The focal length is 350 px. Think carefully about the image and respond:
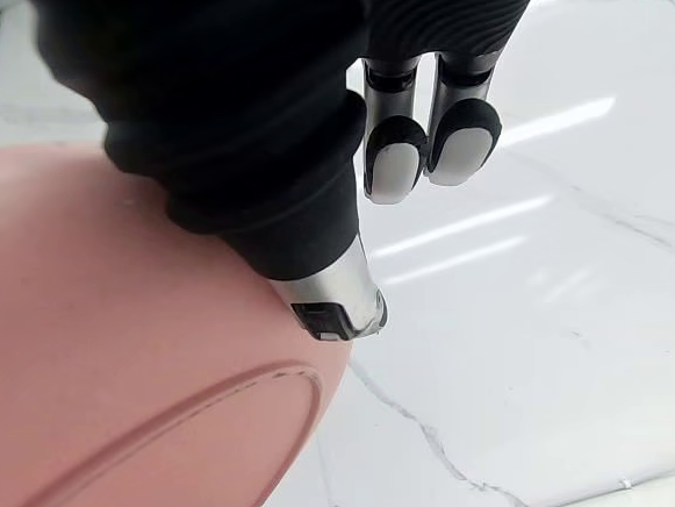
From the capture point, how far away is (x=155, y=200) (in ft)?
0.246

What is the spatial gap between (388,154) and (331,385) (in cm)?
9.7

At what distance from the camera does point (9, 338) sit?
60 millimetres

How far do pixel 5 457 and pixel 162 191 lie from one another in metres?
0.057

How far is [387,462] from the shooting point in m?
0.463

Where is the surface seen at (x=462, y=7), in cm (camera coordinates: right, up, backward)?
(2.6, 5.0, -7.3)

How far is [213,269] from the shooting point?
8.7 cm

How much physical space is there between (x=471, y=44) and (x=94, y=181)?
0.089 meters

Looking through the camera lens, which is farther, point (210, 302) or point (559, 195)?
point (559, 195)

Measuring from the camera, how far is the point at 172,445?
100 mm

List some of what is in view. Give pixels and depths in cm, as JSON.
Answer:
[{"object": "plate", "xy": [105, 363], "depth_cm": 7.6}]

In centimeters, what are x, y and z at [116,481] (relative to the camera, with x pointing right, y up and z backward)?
(-5.8, -6.0, -9.0)

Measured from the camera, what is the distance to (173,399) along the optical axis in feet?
0.289

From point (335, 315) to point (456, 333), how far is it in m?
0.441

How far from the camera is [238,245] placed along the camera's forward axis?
73 mm

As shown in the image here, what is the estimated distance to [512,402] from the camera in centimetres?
45.4

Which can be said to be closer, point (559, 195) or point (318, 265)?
point (318, 265)

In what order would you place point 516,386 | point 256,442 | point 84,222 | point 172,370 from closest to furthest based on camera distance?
point 84,222, point 172,370, point 256,442, point 516,386
